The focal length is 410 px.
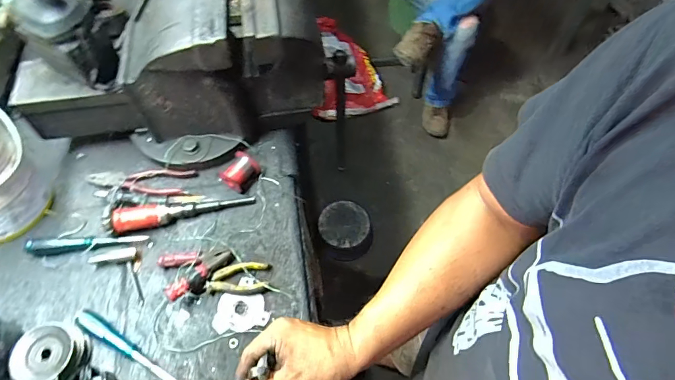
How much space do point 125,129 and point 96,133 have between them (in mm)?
67

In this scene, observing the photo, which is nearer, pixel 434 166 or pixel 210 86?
pixel 210 86

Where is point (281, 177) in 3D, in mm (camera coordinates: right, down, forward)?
(-105, -23, 765)

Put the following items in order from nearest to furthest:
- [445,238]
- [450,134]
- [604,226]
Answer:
[604,226]
[445,238]
[450,134]

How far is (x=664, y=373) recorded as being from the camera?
0.696 feet

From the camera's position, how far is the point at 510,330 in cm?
32.4

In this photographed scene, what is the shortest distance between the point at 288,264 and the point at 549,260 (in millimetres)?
463

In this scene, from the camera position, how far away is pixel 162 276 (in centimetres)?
67.5

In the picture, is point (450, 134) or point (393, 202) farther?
point (450, 134)

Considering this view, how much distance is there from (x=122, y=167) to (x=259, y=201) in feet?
0.929

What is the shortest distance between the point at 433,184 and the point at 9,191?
1.546m

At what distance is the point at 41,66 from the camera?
0.686m

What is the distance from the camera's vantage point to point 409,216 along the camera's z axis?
1.750m

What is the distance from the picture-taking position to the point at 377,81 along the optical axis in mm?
2039

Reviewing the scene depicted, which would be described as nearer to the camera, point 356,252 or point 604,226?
point 604,226

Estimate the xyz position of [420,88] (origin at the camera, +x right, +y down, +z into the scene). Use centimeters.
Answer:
(43.6, -52.9, 212.2)

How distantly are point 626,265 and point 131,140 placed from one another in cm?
79.6

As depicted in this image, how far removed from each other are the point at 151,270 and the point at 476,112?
1848 millimetres

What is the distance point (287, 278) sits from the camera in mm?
666

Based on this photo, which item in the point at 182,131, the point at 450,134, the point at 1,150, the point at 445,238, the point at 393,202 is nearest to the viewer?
the point at 445,238

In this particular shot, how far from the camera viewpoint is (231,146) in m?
0.751

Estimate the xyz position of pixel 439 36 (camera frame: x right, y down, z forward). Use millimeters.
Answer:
(381, -573, 1519)

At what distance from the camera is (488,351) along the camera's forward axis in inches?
13.51
